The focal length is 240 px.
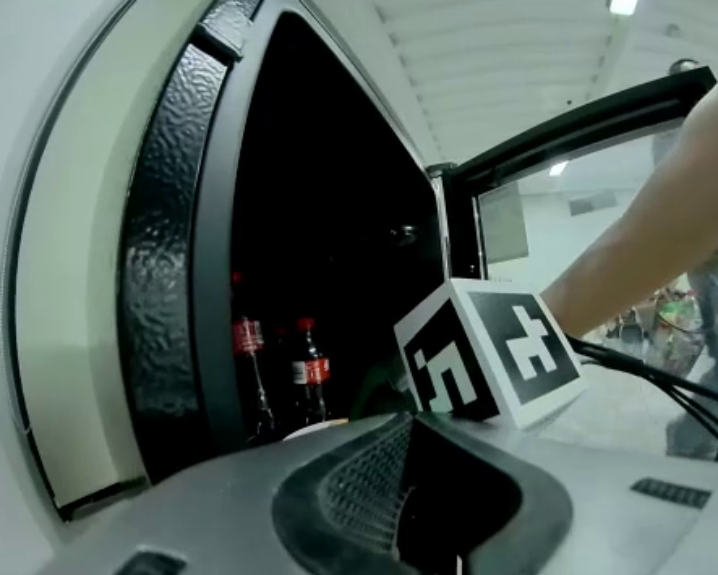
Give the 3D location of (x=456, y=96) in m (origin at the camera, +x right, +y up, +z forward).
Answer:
(0.921, 2.047, 2.064)

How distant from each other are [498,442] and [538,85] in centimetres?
315.6

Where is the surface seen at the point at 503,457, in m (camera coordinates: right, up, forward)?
(0.044, -0.056, 0.060)

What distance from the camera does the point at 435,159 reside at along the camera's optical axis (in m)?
3.145

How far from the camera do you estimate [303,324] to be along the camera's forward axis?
37.2 centimetres

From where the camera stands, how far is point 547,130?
209 millimetres

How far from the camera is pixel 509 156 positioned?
10.37 inches

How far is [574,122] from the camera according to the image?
17.9 cm

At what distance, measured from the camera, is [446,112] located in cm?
233.3

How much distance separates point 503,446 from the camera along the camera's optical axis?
64 millimetres

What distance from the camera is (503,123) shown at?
2.347 meters

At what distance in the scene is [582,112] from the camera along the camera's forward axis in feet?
0.548

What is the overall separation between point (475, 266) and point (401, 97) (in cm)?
240.7

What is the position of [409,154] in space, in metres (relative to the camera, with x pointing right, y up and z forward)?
(0.057, 0.167, 0.279)
